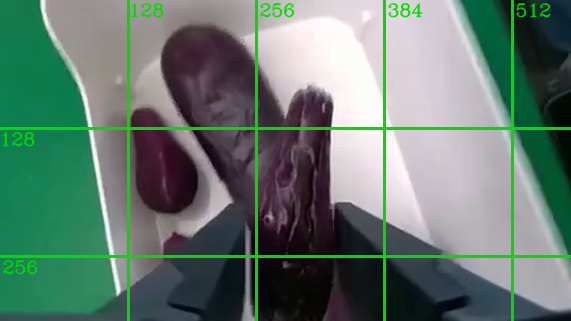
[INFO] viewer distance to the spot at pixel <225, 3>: 20 centimeters.
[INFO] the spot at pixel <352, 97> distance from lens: 22 centimeters.
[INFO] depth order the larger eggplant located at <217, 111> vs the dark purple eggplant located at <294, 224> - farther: The larger eggplant.
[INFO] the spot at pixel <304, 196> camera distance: 10 centimeters.
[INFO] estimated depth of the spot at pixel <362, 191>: 21 centimeters.
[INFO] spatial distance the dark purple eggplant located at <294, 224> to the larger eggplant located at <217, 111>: 9 centimeters.
